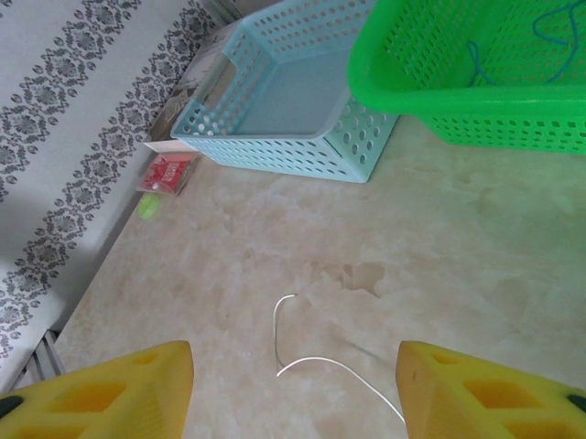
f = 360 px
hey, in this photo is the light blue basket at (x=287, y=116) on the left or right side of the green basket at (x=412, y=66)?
left
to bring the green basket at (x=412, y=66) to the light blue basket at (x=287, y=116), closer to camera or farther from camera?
farther
